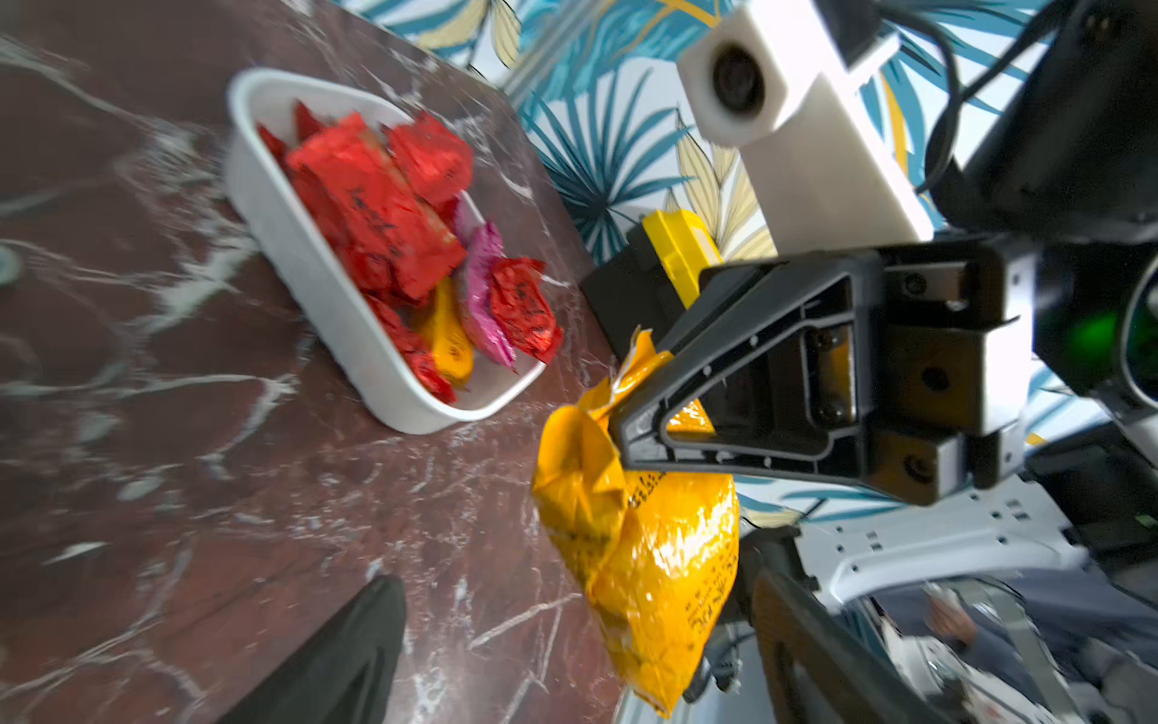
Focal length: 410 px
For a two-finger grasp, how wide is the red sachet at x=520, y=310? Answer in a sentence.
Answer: To fit around the red sachet at x=520, y=310, the fingers should spread 45 millimetres.
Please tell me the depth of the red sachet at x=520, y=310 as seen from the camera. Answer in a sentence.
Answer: The camera sees the red sachet at x=520, y=310 at a depth of 338 millimetres.
